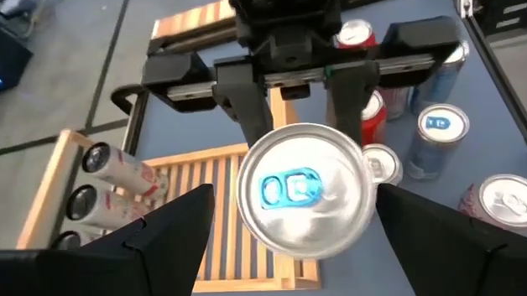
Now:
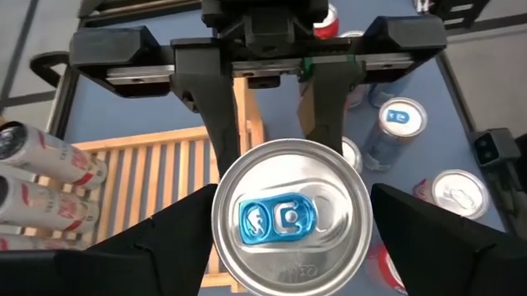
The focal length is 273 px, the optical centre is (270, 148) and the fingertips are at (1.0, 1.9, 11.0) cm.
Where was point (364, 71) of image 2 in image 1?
[379, 72]
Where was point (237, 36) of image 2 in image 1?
[266, 52]
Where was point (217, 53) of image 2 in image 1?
[250, 67]
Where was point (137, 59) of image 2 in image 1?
[188, 77]
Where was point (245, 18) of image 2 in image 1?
[271, 36]
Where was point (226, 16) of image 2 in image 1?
[256, 37]
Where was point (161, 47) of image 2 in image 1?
[208, 68]
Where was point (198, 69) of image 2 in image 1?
[235, 80]
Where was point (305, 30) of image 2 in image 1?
[324, 42]
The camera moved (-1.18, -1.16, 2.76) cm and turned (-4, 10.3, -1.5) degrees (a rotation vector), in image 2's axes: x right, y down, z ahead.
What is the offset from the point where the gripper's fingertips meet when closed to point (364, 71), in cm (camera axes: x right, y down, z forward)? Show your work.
In image 1: (379, 72)
Lens distortion: small
Without the rotation = (379, 72) rotated by (4, -10.3, 1.5) degrees = (329, 58)
Parallax in x = 329 - 364 = -35 px
Pixels from centre = 329 - 270 = 59 px
Depth = (focal length * move right - pixels from centre * move ahead) / parallax = (273 * (-1.18) - 59 * 2.76) / (-35) = (-322.14 - 162.84) / (-35) = -484.98 / (-35) = 13.9 cm
Right of the camera = (x - centre x) * depth / focal length = (364 - 270) * 13.9 / 273 = 4.8 cm
Down from the camera = (y - centre y) * depth / focal length = (71 - 148) * 13.9 / 273 = -3.9 cm
Offset = (right, down, depth) - fingertips = (4.8, -3.9, 13.9) - (1.0, 1.9, 11.0) = (3.8, -5.8, 2.9) cm
Would closing now pinch that exact spot? no
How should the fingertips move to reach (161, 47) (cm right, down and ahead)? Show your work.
In image 1: (208, 68)
Lens distortion: small
Without the rotation = (208, 68) rotated by (4, -10.3, 1.5) degrees = (154, 39)
Parallax in y = 39 - 47 = -8 px, too small to triangulate
Depth by eye ~ 14.2 cm
Right of the camera = (x - centre x) * depth / focal length = (161 - 270) * 14.2 / 273 = -5.7 cm
Down from the camera = (y - centre y) * depth / focal length = (47 - 148) * 14.2 / 273 = -5.3 cm
Offset = (right, down, depth) - fingertips = (-5.7, -5.3, 14.2) - (1.0, 1.9, 11.0) = (-6.7, -7.2, 3.2) cm
Would closing now pinch that exact spot? no
